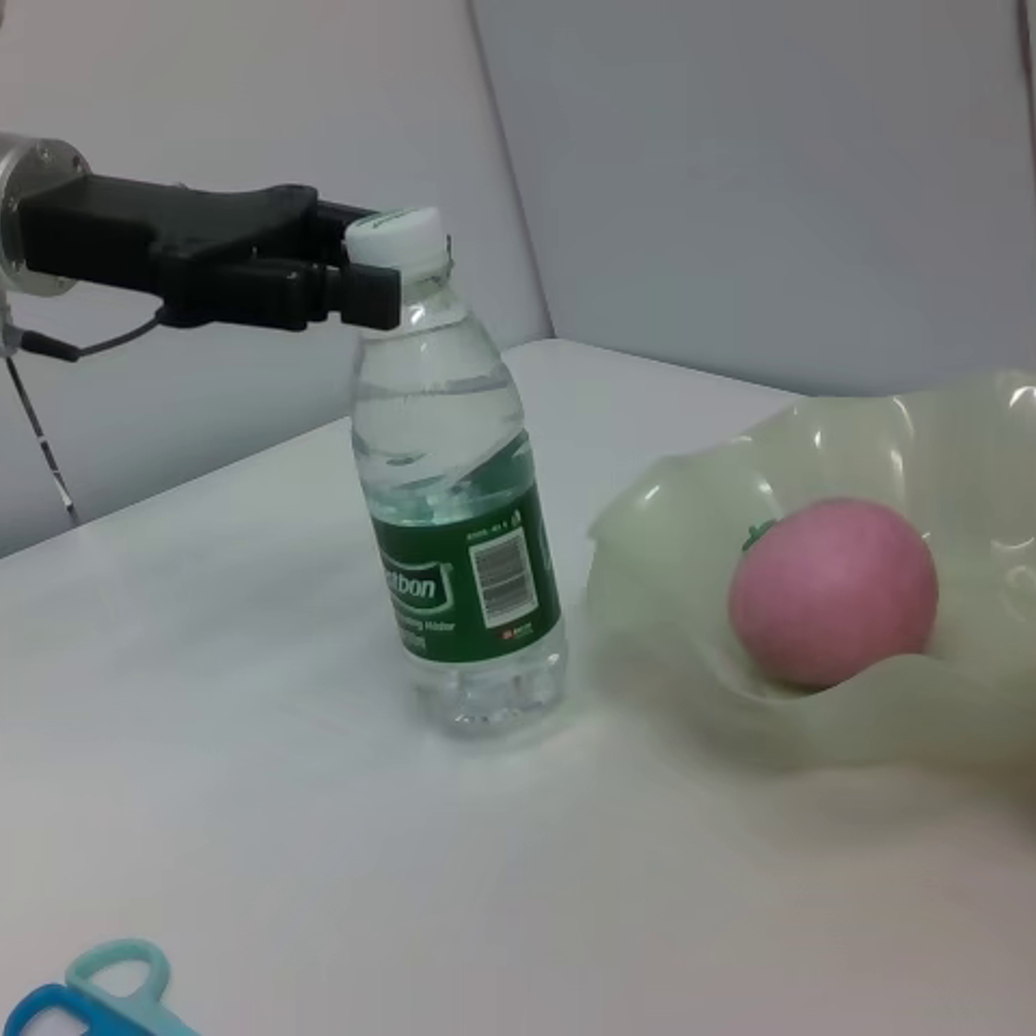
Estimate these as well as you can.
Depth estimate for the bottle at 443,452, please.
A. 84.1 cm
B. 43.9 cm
B
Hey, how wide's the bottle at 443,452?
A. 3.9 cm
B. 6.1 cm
B
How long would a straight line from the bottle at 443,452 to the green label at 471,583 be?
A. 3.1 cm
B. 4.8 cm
B
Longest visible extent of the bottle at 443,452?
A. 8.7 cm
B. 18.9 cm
B
